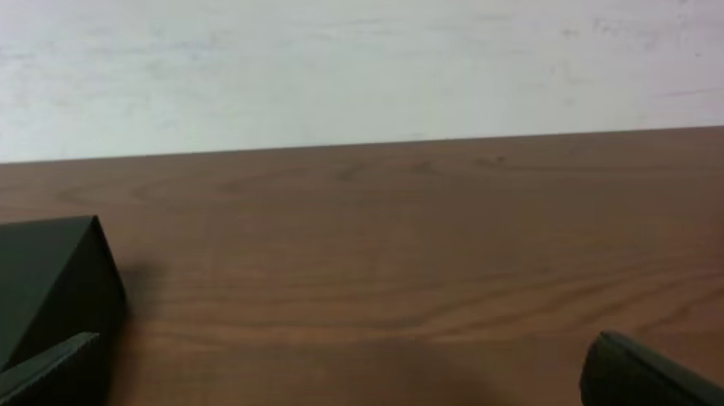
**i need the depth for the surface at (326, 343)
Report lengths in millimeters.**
322 mm

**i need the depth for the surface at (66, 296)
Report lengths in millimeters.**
265 mm

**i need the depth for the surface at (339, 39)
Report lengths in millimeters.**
546 mm

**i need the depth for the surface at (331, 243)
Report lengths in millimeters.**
425 mm

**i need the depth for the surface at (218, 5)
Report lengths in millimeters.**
517 mm

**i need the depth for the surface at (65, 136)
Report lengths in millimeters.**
584 mm

